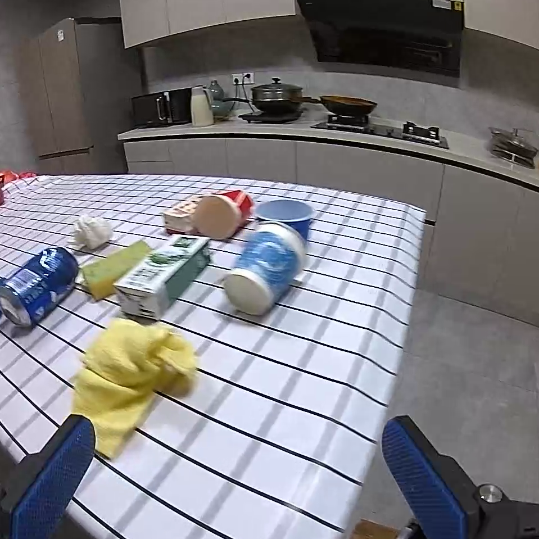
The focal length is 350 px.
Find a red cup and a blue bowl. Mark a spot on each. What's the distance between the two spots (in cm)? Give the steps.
Red cup: at (220, 213), depth ≈ 47.1 cm
Blue bowl: at (294, 213), depth ≈ 44.6 cm
Offset across the image ≈ 10.2 cm
Depth offset = 47.1 − 44.6 = 2.5 cm
Straight-line distance = √(offset across the image² + depth offset²) = √(10.2² + 2.5²) = 10.5 cm
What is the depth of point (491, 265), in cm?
141.0
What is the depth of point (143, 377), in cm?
26.4
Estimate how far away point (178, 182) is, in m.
0.75
